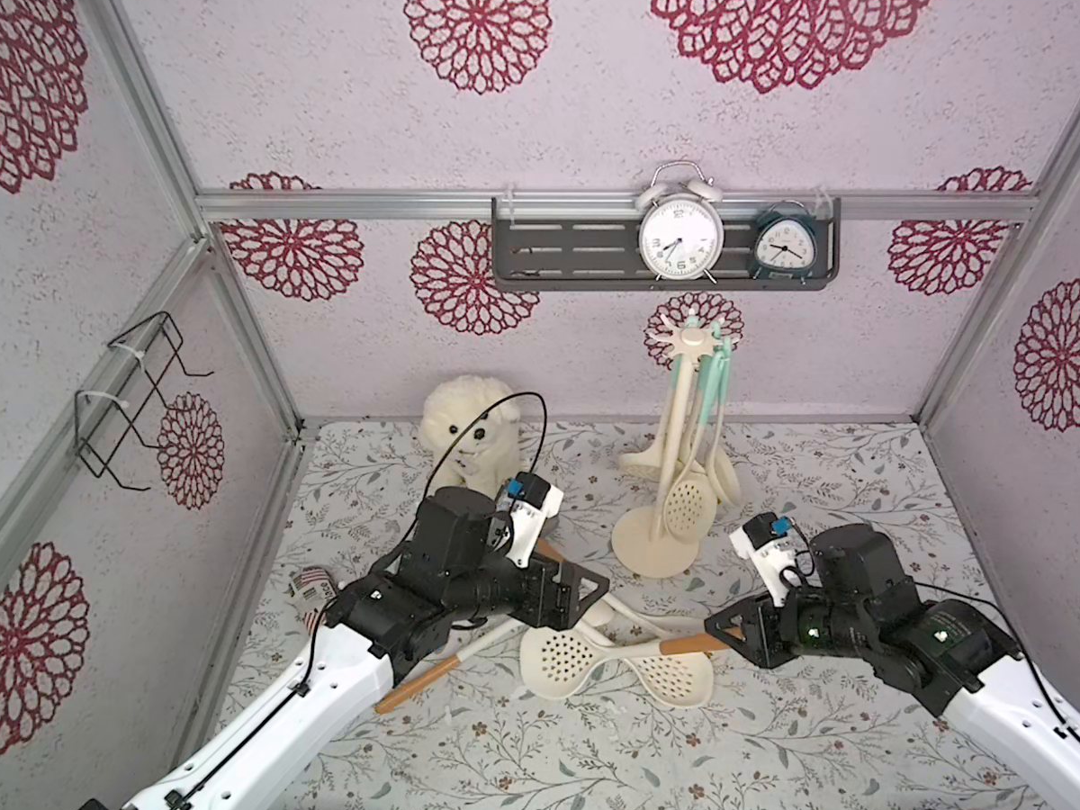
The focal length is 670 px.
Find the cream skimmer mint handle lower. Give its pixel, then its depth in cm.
(726, 476), 101.5 cm
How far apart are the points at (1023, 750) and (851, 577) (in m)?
0.169
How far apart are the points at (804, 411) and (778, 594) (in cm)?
70.4
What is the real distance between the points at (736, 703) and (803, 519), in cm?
34.8
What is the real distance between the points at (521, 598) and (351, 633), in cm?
18.5
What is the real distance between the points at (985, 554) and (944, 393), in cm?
29.6
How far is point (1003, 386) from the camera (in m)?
1.078
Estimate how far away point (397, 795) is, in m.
0.828
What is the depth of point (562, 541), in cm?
107.2
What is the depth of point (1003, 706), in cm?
48.0
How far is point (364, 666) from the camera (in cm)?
50.1
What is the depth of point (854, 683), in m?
0.922
